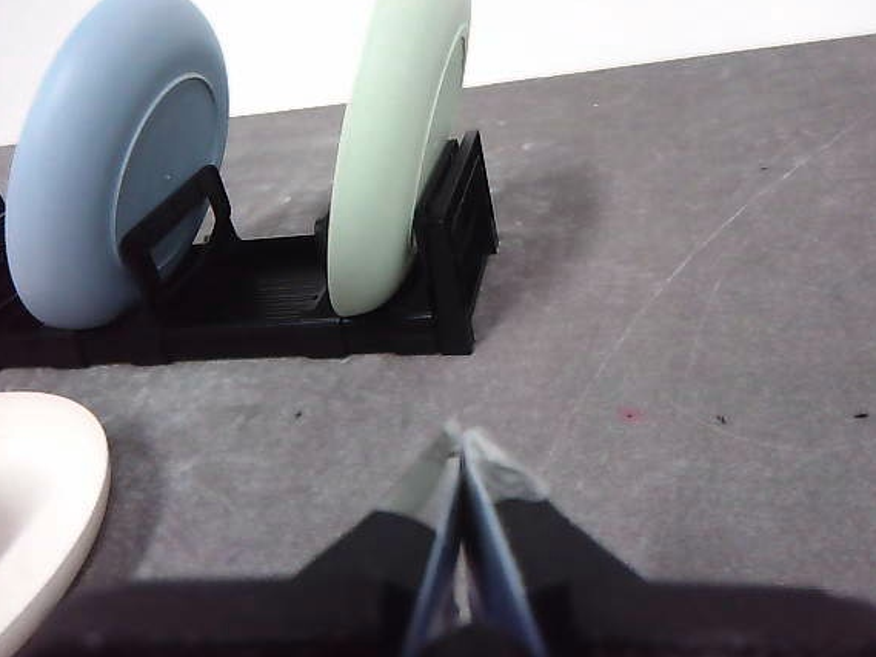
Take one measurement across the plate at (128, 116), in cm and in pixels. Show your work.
True size ≈ 17.8 cm
Opposite edges: (22, 298), (198, 11)
Size in pixels = √((198 − 22)² + (298 − 11)²) = 337 px
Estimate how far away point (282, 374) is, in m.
0.374
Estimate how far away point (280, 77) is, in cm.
79.4
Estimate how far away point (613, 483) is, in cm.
27.3
